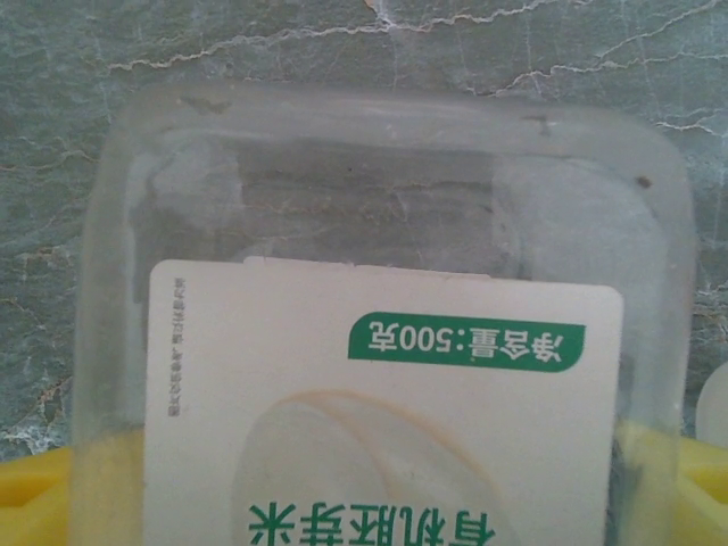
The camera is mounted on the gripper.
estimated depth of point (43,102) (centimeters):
10.9
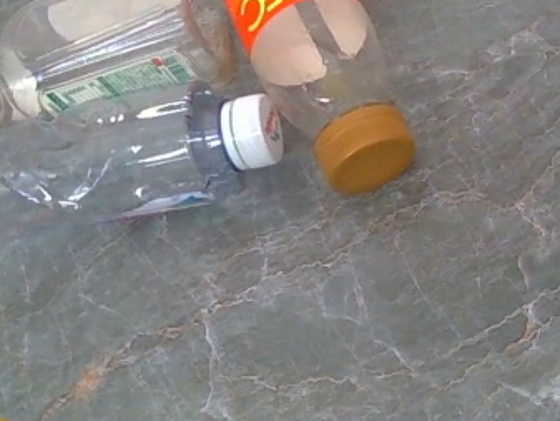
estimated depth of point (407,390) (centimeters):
24.9
